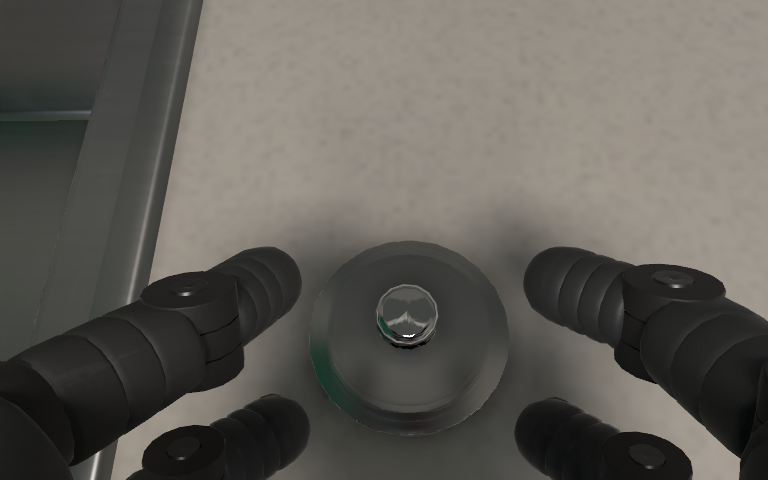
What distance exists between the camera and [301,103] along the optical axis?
251 millimetres

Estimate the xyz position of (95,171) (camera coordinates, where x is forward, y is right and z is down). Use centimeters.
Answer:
(23.9, -11.4, -2.7)

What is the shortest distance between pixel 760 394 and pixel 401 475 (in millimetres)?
132

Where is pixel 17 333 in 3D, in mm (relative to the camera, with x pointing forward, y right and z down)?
(396, -241, 61)

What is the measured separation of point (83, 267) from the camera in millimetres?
222

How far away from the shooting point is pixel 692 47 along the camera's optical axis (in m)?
0.25

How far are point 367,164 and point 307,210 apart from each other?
0.03 m

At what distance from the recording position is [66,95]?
45.1 centimetres

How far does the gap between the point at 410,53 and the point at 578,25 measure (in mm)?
74

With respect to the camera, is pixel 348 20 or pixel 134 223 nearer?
pixel 134 223

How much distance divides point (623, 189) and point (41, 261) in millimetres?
380

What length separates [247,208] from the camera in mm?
231

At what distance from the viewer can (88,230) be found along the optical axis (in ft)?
0.75

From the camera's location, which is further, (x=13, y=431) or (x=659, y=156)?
(x=659, y=156)

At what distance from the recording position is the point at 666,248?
21.5cm

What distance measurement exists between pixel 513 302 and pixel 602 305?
0.10 meters

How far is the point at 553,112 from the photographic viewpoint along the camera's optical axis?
24.2 centimetres

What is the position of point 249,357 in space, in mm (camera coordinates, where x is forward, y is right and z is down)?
(207, -46, 40)

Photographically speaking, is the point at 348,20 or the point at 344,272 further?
the point at 348,20

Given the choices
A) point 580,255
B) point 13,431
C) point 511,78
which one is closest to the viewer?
point 13,431

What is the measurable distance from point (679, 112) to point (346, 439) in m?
0.18

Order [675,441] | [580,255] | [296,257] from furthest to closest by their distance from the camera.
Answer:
[296,257], [675,441], [580,255]

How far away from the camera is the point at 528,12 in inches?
10.41
